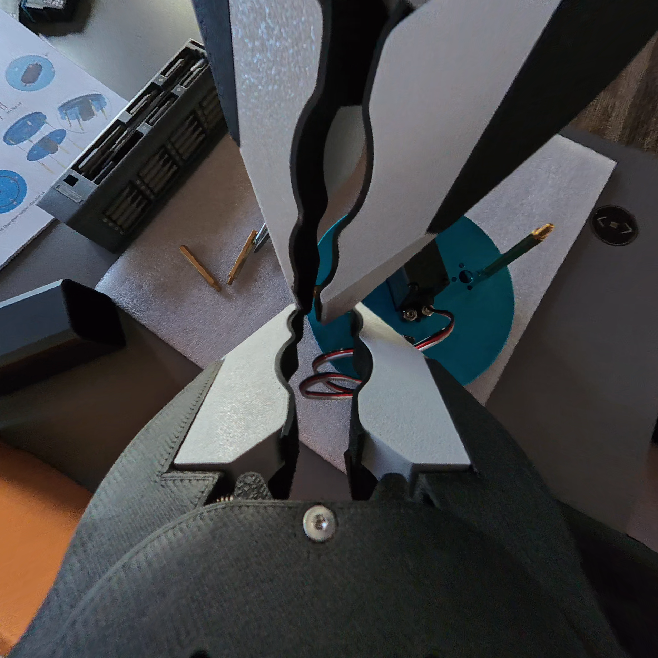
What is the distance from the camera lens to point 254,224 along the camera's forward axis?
8.59 inches

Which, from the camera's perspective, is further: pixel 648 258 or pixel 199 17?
pixel 648 258

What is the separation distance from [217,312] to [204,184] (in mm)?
110

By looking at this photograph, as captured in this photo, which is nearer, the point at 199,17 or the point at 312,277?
the point at 199,17

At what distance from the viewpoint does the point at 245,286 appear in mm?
208

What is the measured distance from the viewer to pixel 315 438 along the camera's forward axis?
0.605 ft

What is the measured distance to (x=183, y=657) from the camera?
1.45 inches

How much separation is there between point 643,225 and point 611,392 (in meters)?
0.13

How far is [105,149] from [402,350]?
0.25 metres

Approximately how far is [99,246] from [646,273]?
0.42m

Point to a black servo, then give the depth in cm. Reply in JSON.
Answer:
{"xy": [423, 271], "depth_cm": 13.1}

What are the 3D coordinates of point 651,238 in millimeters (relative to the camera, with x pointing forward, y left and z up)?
(212, -245, 68)

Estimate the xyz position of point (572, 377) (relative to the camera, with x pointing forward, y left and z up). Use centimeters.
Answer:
(19.2, -16.8, -3.3)

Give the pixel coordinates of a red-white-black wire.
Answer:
[330,382]

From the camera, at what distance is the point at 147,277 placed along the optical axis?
0.21m

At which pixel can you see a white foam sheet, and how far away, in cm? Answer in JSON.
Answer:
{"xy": [183, 285], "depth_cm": 20.9}

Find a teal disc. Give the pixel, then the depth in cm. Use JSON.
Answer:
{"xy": [474, 321], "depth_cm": 15.8}

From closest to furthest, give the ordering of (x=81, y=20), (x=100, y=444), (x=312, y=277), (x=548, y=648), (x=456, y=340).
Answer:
1. (x=548, y=648)
2. (x=312, y=277)
3. (x=456, y=340)
4. (x=100, y=444)
5. (x=81, y=20)

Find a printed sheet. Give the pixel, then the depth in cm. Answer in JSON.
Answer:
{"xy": [29, 124], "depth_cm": 24.0}

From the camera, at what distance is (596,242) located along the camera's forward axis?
21.2cm

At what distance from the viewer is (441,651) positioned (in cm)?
3.7

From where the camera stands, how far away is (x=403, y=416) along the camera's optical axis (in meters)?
0.07
